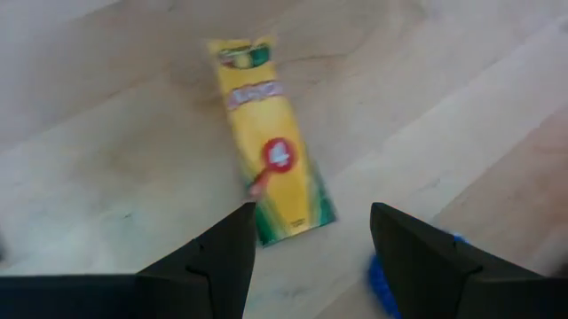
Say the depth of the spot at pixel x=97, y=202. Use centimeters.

The spot at pixel x=97, y=202 sits about 12.4 cm away.

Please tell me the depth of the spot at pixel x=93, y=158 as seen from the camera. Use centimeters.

12.8 cm from the camera.

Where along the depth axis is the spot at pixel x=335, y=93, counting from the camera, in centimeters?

Approximately 15.3 cm.

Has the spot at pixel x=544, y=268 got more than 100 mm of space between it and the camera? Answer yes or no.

Yes

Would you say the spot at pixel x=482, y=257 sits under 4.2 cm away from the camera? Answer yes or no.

No

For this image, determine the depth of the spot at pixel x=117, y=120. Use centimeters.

About 13.3 cm.

